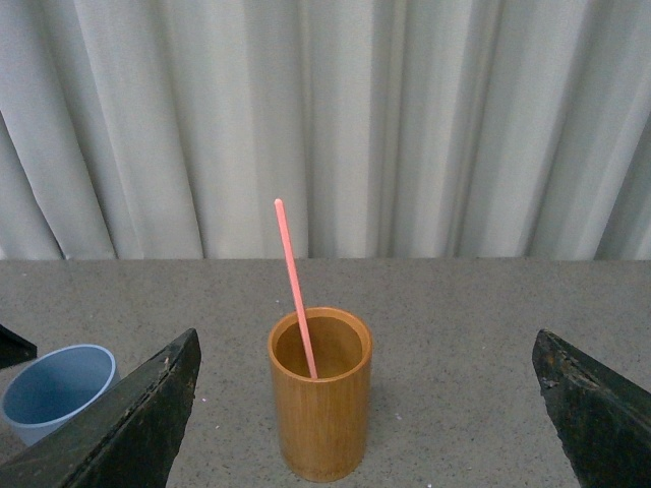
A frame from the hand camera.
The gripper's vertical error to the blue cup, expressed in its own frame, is 7.7 inches down.
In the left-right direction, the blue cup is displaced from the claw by 8.9 inches left.
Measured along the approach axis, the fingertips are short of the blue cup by 6.4 inches.
